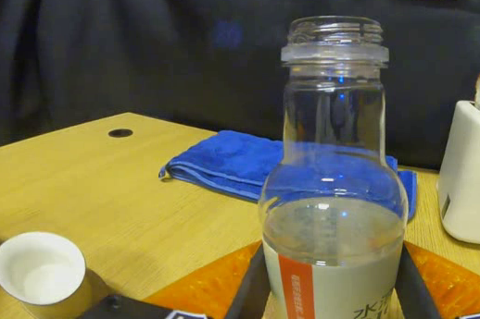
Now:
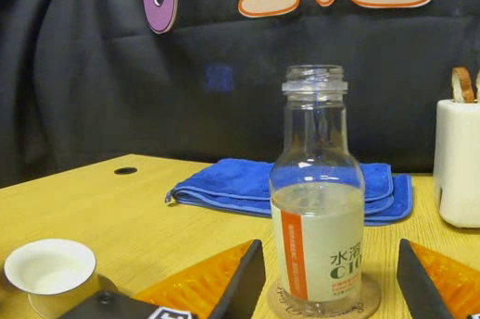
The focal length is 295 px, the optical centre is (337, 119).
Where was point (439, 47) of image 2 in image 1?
[467, 44]
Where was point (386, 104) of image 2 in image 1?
[403, 95]
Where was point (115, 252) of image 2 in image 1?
[103, 236]
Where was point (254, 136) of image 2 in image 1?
[258, 106]
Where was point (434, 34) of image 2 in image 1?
[463, 30]
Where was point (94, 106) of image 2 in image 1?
[97, 64]
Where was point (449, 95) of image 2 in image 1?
[470, 97]
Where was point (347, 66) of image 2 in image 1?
hidden
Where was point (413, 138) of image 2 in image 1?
[425, 134]
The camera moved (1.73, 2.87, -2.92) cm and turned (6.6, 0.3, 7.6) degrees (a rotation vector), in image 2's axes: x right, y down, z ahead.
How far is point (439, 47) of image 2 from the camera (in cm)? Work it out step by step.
Same point in image 1: (467, 44)
Lens distortion: too large to triangulate
Depth by eye ≈ 50.3 cm
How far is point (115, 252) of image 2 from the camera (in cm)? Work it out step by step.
Same point in image 1: (103, 236)
Lens distortion: too large to triangulate
Depth by eye ≈ 22.8 cm
